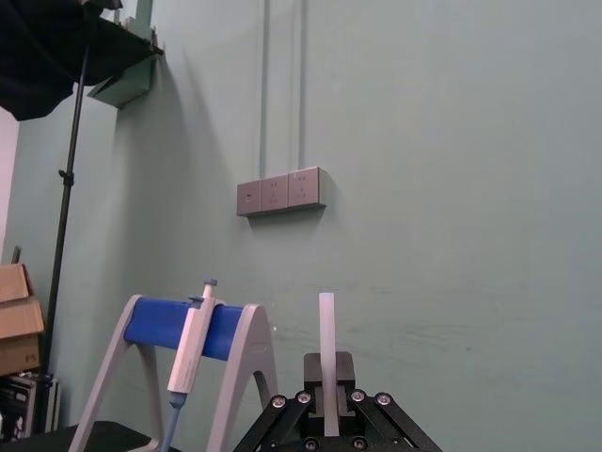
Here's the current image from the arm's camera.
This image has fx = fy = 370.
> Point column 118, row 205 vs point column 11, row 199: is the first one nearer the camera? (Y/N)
Y
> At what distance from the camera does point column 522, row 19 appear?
Maybe 67.2 centimetres.
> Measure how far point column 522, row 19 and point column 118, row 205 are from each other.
~140.9 centimetres
